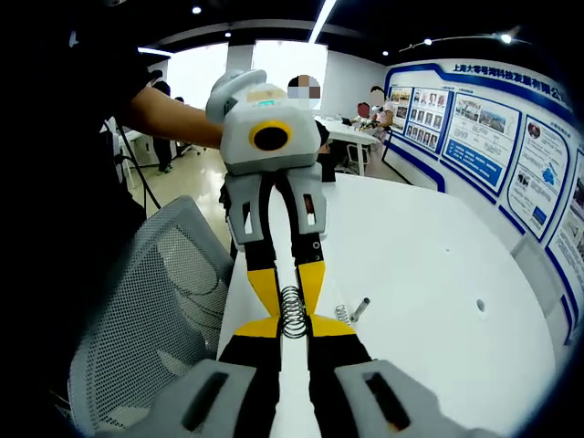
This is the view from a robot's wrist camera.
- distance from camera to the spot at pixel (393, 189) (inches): 30.0
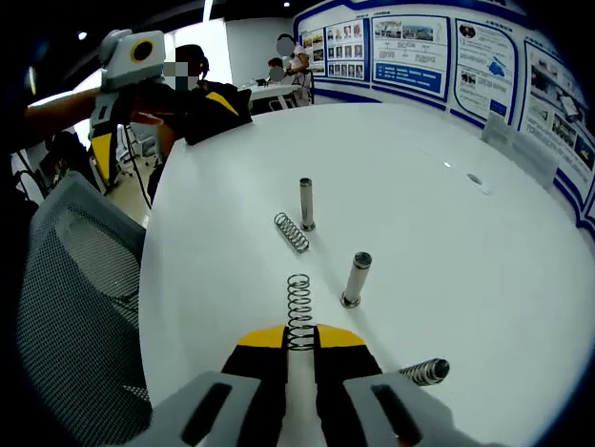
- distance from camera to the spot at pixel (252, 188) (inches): 11.5
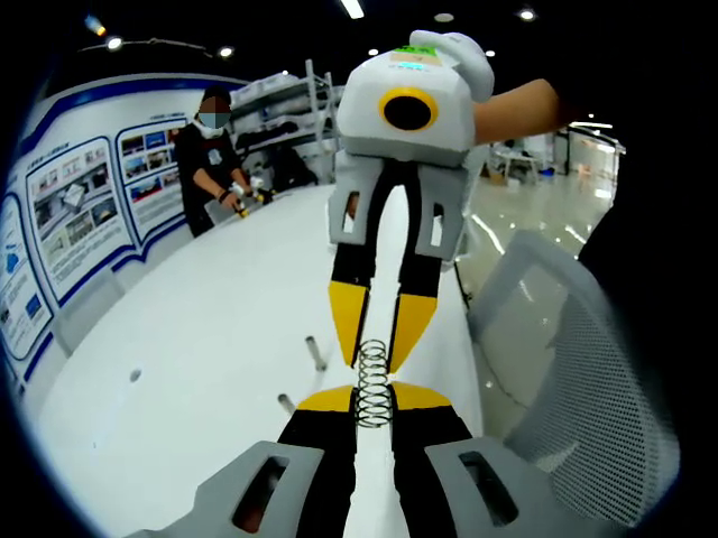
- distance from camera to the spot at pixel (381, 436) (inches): 8.4
